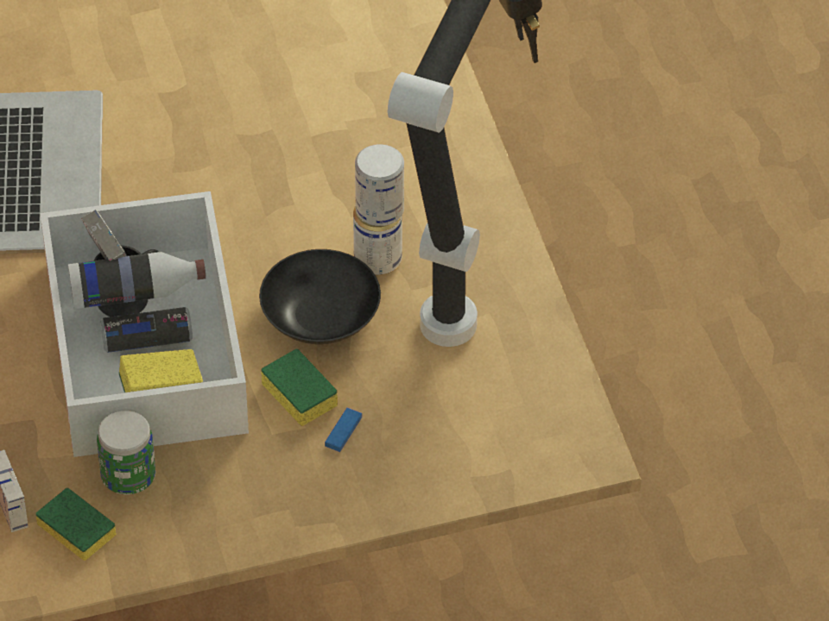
Give me the depth of the block at pixel (343, 429). Roughly is fine.

~5.1 meters

Say the depth of the can at pixel (379, 185). Roughly is fine.

~5.2 meters

Please report the distance between the lens and the box at pixel (103, 236). Roughly is fine.

~5.2 meters

Tell me the distance from the viewpoint to the spot at (547, 617). Roughly is fine.

~5.8 meters

